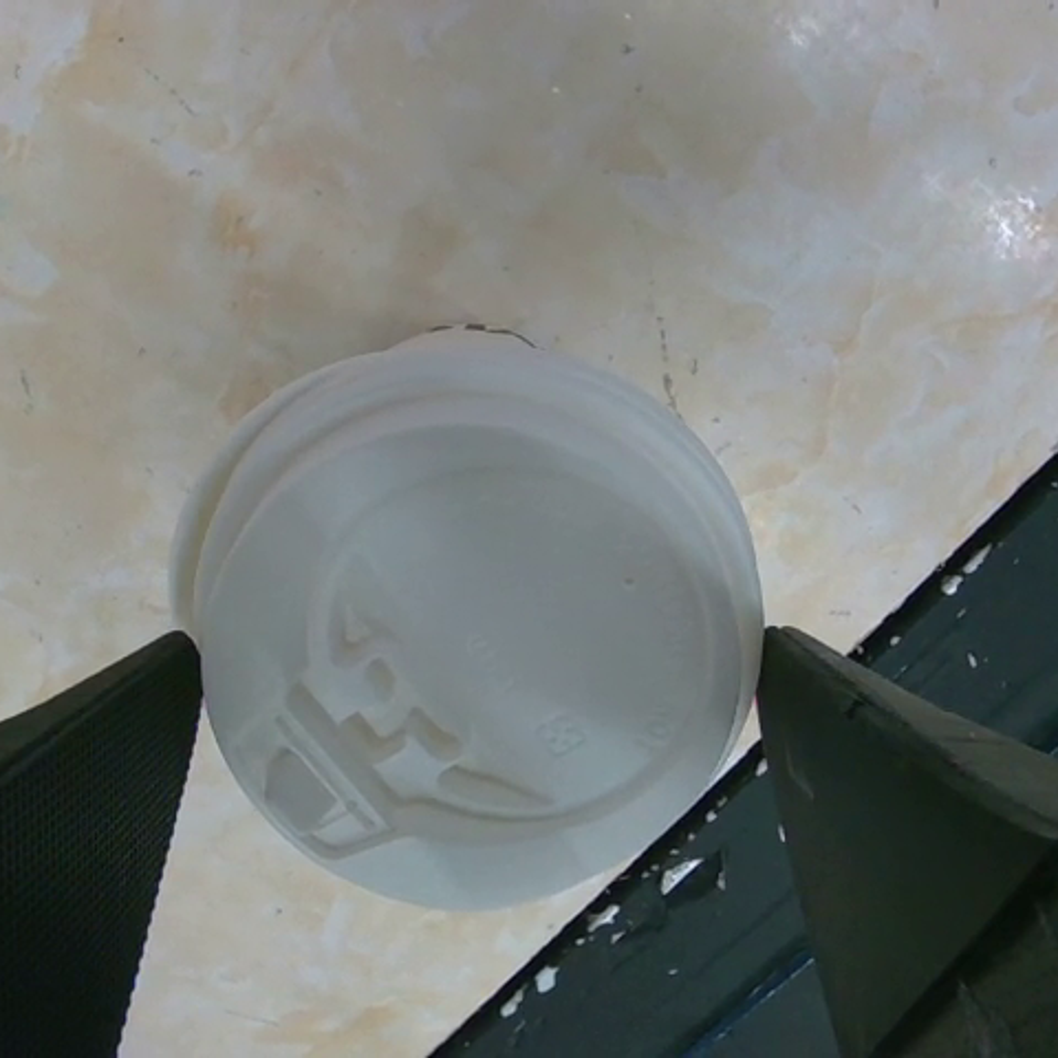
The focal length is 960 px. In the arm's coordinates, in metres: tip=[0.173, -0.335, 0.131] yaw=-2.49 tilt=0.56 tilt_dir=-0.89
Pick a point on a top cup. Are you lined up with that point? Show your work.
Top cup: at (466, 585)
Spot straight below the gripper: (478, 652)
Gap right in the picture ≈ -0.001 m
Gap up in the picture ≈ 0.018 m
Picture right, in the arm's axes = (cos(yaw), sin(yaw)) = (cos(-2.49), sin(-2.49)) = (-0.795, -0.606)
Picture up, in the arm's axes = (-sin(yaw), cos(yaw)) = (0.606, -0.795)
Move = gap right · picture right + gap up · picture up = -0.001 · (-0.795, -0.606) + 0.018 · (0.606, -0.795) = (0.012, -0.014) m
Target = tip + move = (0.173, -0.335) + (0.012, -0.014) = (0.185, -0.349) m
Distance to move = √(0.012² + (-0.014)²) = 0.018 m
Lined up (within 0.02 m)? 0.018 < 0.02, so yes
